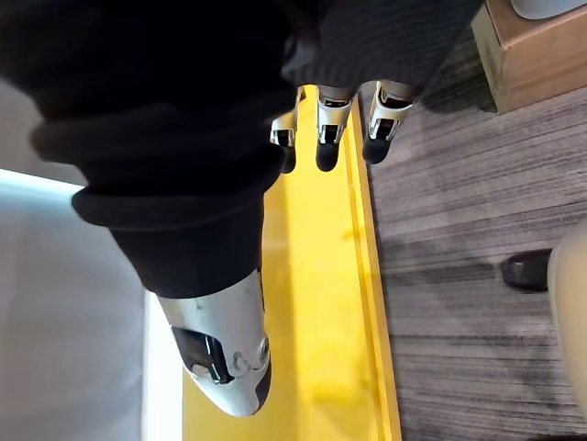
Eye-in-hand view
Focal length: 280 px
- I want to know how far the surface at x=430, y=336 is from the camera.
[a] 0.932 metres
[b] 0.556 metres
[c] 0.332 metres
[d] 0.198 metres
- b
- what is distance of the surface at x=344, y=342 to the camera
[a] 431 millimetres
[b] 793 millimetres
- a
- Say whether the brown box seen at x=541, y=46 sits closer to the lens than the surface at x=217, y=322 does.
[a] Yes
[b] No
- b
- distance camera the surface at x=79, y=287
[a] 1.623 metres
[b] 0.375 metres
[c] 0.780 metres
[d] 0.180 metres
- c
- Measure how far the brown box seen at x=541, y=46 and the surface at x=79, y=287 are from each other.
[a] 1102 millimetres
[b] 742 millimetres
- a
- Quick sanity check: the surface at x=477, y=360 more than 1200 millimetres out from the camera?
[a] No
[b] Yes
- a
